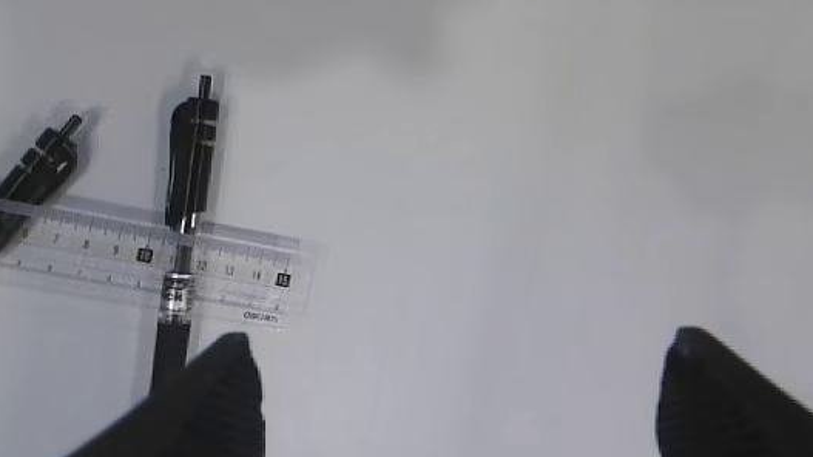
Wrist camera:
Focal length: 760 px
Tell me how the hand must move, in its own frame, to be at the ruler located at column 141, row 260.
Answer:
11.5cm left, 6.6cm down, 14.9cm forward
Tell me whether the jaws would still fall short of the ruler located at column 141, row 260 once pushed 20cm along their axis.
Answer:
nope
